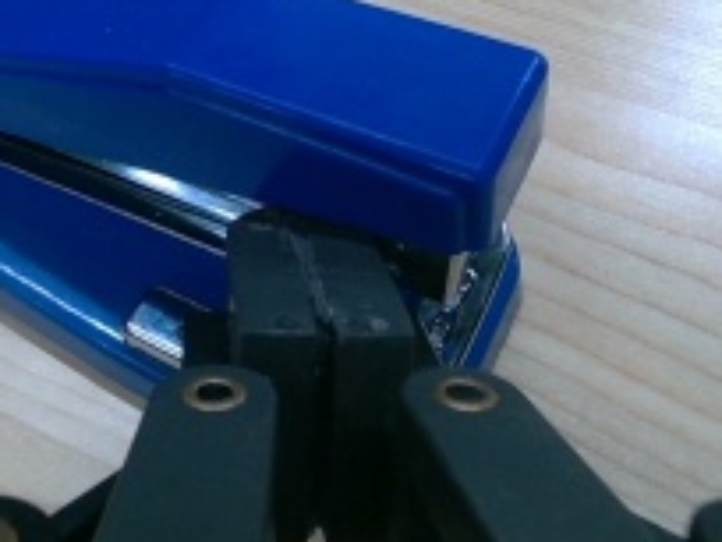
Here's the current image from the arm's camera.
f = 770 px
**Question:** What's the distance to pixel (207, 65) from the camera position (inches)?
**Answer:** approximately 3.4 inches

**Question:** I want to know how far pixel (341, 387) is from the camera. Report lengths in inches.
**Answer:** approximately 3.1 inches

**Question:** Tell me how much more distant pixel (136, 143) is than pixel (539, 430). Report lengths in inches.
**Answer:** approximately 0.8 inches

